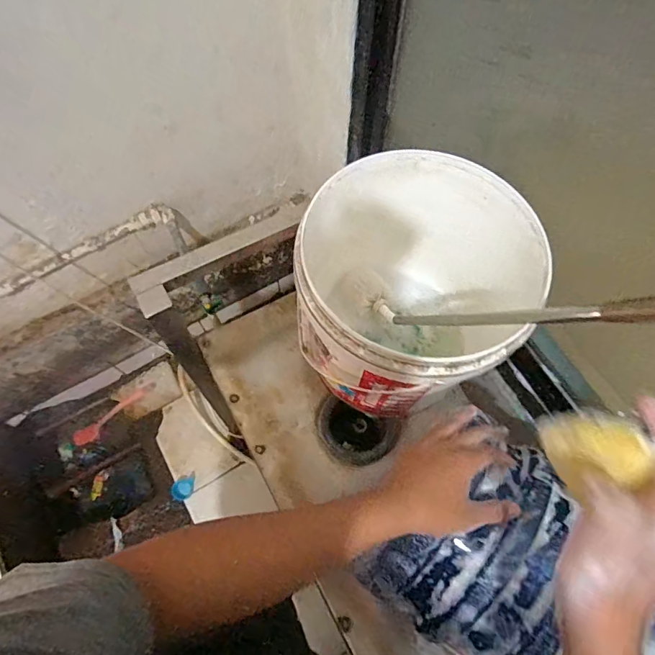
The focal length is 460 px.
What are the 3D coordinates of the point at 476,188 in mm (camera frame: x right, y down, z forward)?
(205, -192, 631)

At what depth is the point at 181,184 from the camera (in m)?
1.050

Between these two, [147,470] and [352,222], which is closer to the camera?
[352,222]

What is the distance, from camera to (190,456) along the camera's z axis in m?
1.359

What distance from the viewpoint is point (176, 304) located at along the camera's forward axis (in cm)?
129.4

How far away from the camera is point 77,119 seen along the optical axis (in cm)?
85.9

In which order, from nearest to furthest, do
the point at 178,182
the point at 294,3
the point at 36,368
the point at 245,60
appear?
the point at 294,3, the point at 245,60, the point at 178,182, the point at 36,368

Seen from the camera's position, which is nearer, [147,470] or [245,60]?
[245,60]

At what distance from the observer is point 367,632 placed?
642 millimetres

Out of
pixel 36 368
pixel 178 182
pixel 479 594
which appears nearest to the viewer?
pixel 479 594

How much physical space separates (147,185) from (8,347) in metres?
0.519

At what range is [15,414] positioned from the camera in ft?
4.149

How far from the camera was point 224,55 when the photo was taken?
0.863m

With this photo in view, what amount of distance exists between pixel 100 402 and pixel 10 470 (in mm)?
298

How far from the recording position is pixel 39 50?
2.479 feet

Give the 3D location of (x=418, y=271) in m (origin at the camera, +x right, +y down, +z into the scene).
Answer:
(0.156, -0.096, 0.784)

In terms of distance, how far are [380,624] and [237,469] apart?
0.802 meters

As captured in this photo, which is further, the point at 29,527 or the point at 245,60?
the point at 29,527

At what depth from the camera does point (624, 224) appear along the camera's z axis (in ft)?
1.727

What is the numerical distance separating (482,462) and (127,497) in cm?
134.4

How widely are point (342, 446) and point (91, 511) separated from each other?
1.093 meters

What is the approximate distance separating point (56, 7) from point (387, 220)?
610mm

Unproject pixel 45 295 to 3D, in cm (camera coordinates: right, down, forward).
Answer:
(-63.7, -7.2, 103.4)
